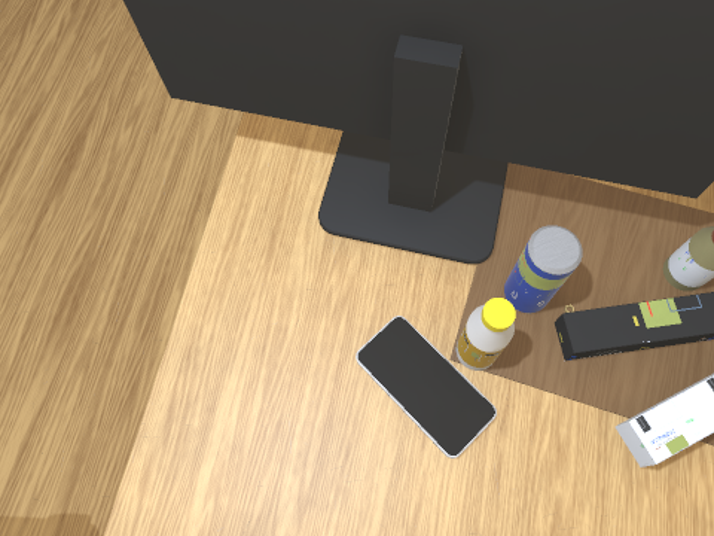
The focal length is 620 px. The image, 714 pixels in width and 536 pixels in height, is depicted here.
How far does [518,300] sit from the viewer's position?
0.699 meters

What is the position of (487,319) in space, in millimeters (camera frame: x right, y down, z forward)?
(121, 47, 577)

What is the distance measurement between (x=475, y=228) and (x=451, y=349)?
0.498ft

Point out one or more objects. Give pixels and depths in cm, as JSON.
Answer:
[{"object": "phone", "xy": [426, 386], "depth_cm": 69.3}, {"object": "can", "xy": [542, 268], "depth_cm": 60.7}, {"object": "bottle", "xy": [487, 334], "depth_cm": 59.6}]

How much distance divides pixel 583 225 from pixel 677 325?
0.523 ft

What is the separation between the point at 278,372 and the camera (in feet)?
2.333

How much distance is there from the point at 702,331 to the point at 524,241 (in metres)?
0.214

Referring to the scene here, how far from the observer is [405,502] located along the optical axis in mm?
658

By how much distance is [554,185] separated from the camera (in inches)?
31.00

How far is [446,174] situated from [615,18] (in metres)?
0.340

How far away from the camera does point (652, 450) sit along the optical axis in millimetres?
628

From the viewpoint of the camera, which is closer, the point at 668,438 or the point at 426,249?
the point at 668,438

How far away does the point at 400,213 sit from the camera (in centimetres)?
76.7

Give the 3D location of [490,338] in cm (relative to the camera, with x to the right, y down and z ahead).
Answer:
(12.8, 6.8, 59.9)

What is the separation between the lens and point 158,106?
1698 millimetres

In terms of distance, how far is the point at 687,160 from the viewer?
0.596 metres

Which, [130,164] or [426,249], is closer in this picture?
[426,249]
